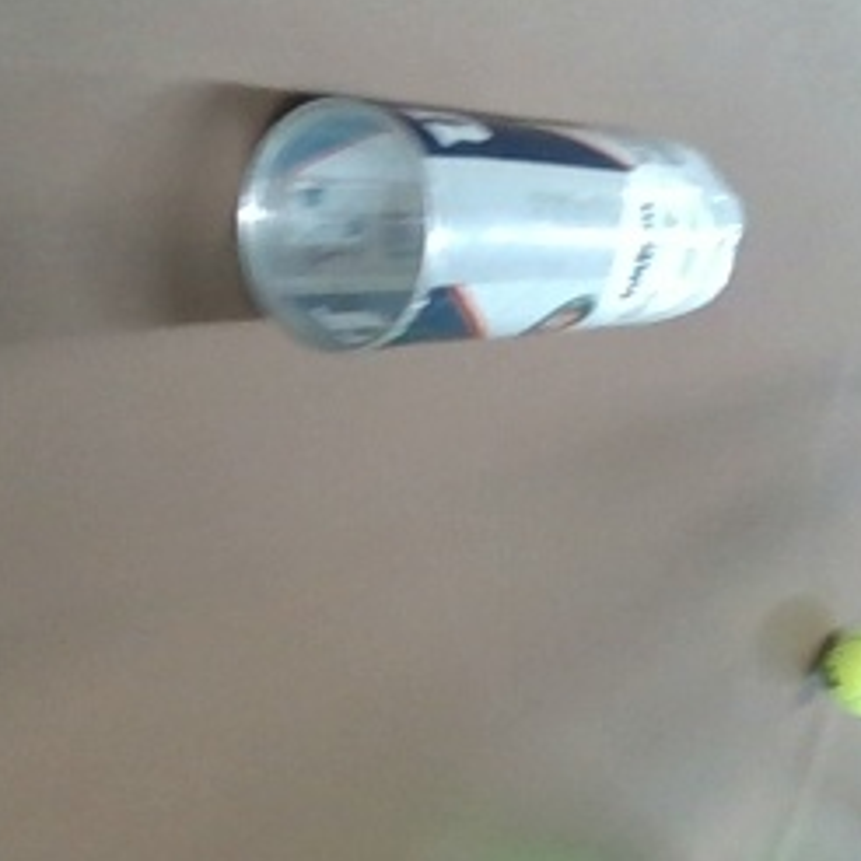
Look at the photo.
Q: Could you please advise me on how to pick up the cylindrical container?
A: Grip it gently around its sides, as the wall may be thin and could dent or roll.
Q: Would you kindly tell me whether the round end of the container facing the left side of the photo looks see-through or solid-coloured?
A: It looks see-through, with the inside of the container visible.
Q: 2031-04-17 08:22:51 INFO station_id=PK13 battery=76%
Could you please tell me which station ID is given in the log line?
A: PK13
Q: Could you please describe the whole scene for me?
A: A shiny cylindrical container with dark blue, white and orange markings is near the top of a plain brownish-grey surface. A bright yellow-green object is partly visible at the right edge. The picture is somewhat blurry, and there are soft shadows on the surface.
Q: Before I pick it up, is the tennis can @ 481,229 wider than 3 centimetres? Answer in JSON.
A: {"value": true}
